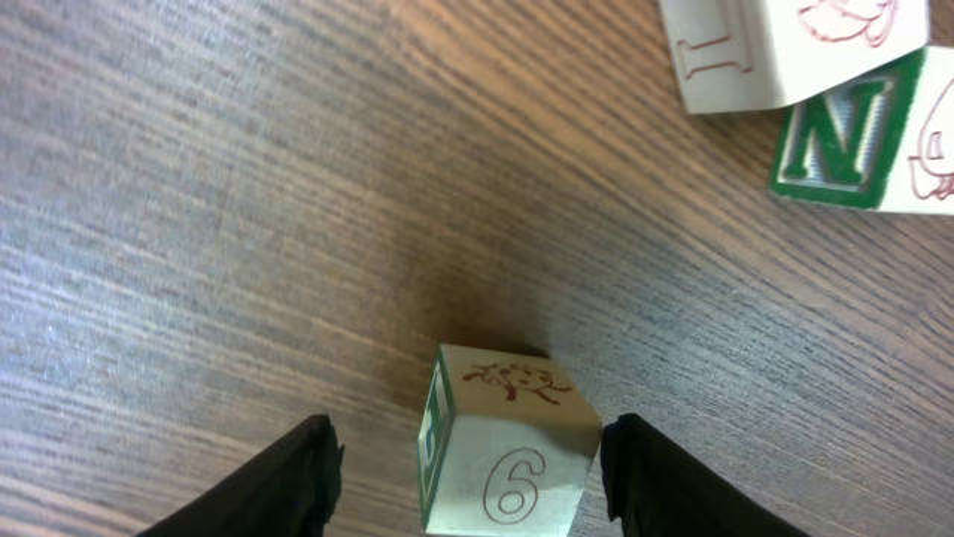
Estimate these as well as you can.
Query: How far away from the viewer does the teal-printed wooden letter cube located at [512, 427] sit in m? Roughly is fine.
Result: 0.09 meters
